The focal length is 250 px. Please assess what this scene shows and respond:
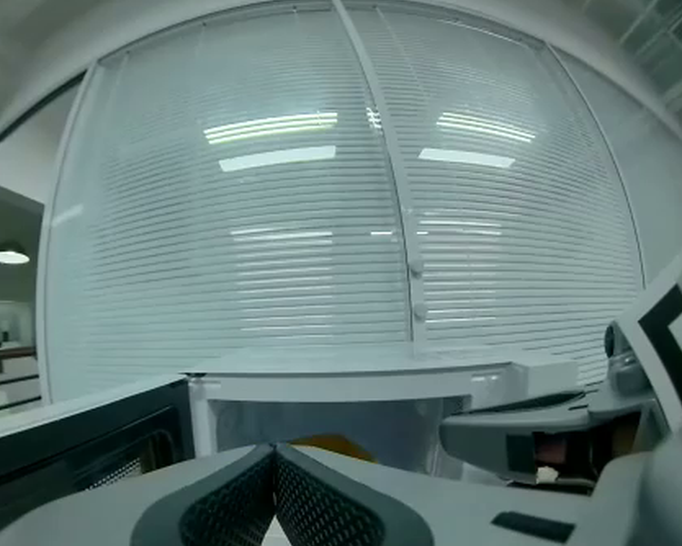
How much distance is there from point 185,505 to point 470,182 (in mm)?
783

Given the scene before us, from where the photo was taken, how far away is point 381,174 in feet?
2.09

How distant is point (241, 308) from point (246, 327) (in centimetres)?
4.9

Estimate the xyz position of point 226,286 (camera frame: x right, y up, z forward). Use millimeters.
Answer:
(-269, -27, 543)

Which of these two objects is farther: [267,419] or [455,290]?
[455,290]

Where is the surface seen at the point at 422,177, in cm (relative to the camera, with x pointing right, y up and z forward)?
(20.9, 24.0, 63.3)

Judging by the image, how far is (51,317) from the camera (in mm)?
453

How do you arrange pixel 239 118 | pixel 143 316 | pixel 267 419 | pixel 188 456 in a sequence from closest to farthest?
pixel 188 456 → pixel 267 419 → pixel 143 316 → pixel 239 118

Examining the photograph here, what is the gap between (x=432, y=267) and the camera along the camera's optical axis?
580 mm

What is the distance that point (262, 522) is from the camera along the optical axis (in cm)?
6.9

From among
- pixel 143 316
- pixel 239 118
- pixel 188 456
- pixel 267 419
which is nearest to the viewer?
pixel 188 456

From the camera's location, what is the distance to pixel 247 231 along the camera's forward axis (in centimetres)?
57.8

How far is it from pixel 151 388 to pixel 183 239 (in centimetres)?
52.3

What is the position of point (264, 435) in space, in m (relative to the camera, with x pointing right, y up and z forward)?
(-0.146, -0.337, 0.421)

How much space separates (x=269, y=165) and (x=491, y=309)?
0.65m

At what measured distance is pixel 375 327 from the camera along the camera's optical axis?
555mm

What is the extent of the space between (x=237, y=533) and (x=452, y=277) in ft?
2.00

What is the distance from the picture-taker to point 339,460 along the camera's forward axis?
82mm

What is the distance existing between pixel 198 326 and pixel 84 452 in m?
0.48

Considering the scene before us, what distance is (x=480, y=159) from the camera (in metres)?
0.68

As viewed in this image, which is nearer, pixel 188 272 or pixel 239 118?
pixel 188 272

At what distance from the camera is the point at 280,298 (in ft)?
1.80

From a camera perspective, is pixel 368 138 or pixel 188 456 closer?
pixel 188 456
